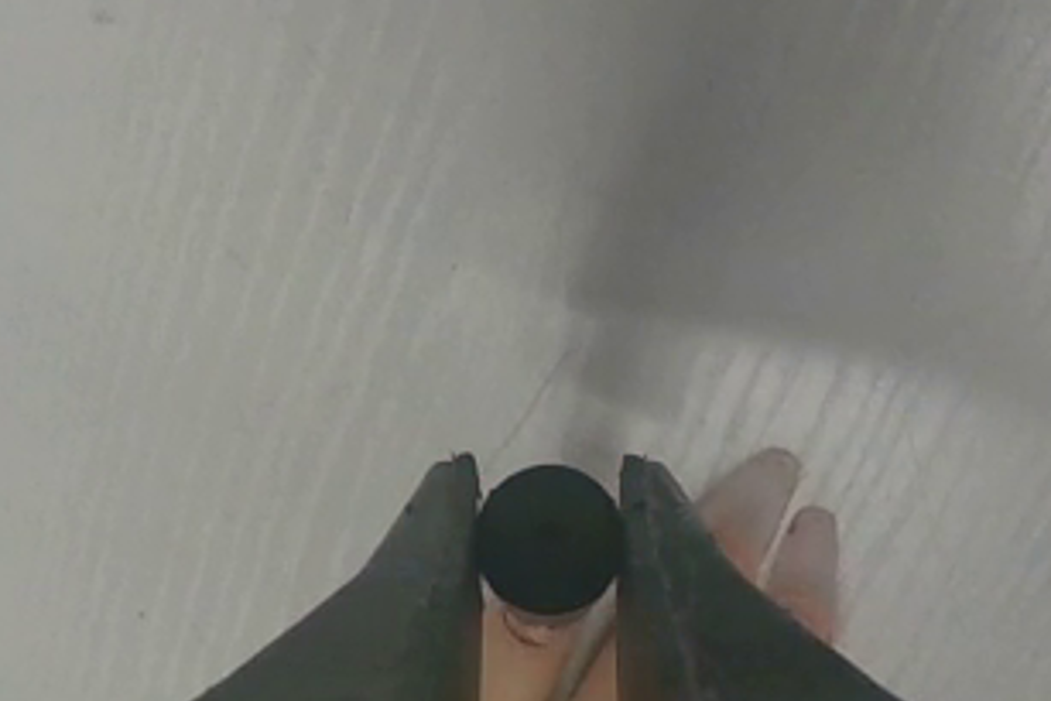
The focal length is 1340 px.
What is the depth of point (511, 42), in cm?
16.2
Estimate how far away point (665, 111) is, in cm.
16.1
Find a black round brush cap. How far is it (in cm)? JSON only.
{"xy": [549, 524], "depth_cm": 12.9}
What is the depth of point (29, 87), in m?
0.18
